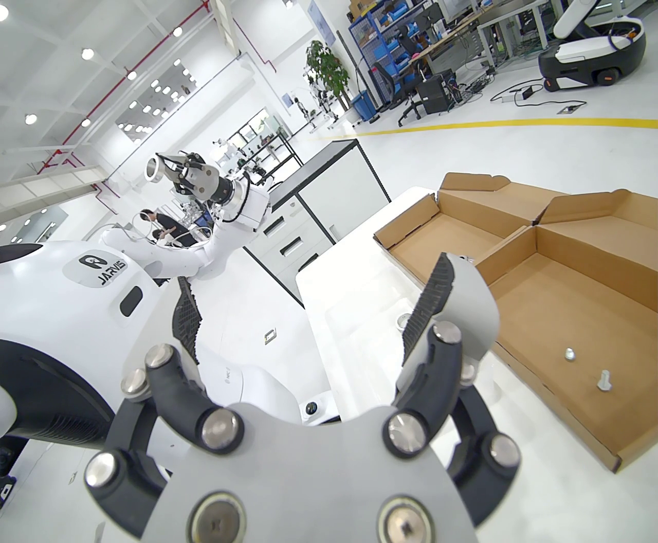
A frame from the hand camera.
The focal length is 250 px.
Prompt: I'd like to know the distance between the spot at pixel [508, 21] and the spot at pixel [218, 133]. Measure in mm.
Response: Looks like 5522 millimetres.

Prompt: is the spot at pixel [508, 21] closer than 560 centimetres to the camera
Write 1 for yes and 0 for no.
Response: 1

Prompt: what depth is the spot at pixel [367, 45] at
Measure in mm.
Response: The camera is 3800 millimetres from the spot at pixel [367, 45].

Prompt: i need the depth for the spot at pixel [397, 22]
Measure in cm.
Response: About 333.9 centimetres.

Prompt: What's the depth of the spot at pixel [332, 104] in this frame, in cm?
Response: Roughly 520.2 centimetres from the viewpoint.

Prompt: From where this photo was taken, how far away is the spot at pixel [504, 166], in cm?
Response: 180.9 centimetres from the camera.

